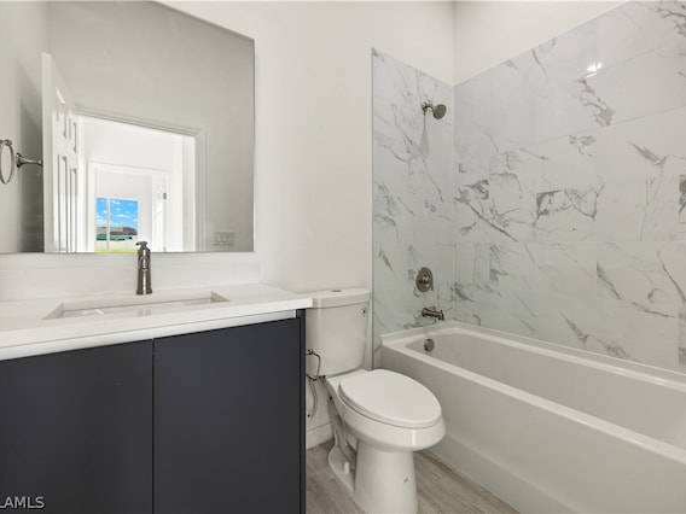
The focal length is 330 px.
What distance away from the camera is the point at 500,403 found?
4.52 feet

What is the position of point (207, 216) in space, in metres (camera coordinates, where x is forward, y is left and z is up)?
(1.42, 0.58, 0.17)

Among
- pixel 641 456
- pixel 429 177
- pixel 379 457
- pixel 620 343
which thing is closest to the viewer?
pixel 641 456

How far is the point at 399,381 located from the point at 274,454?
629mm

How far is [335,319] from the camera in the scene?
155cm

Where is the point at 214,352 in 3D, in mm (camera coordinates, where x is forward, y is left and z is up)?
(929, 356, -266)

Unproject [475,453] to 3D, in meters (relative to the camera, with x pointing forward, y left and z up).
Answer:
(1.48, -0.59, -0.87)

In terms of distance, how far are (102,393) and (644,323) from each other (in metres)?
2.04

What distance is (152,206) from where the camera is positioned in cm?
131

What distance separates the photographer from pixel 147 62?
130cm

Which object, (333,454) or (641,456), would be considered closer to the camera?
(641,456)

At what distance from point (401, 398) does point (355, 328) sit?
41cm

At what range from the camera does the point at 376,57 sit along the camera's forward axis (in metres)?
1.92

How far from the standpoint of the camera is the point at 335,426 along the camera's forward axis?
166 centimetres

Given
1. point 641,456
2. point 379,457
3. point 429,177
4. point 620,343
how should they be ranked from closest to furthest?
point 641,456 → point 379,457 → point 620,343 → point 429,177

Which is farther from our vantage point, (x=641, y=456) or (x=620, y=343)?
(x=620, y=343)

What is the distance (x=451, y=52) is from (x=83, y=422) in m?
2.69

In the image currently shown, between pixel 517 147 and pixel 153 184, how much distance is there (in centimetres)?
189

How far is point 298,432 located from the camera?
1.10m

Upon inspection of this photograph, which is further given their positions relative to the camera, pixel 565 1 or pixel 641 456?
pixel 565 1

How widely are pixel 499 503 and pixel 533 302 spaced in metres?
1.01

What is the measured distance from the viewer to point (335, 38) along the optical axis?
1.77 meters

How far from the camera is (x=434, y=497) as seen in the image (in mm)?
1398
